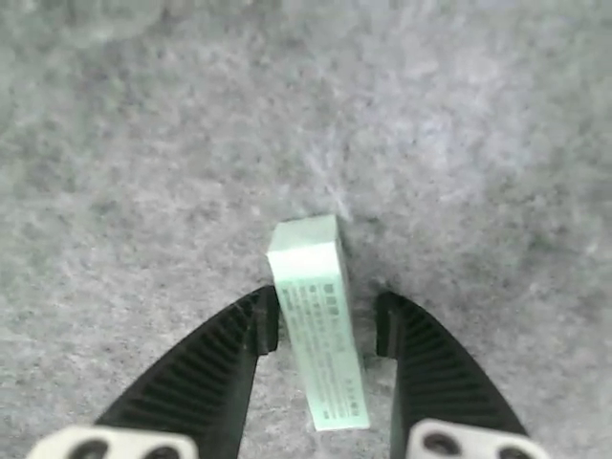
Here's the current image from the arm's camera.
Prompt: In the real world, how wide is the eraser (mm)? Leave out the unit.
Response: 18

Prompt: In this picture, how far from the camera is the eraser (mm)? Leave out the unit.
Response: 119

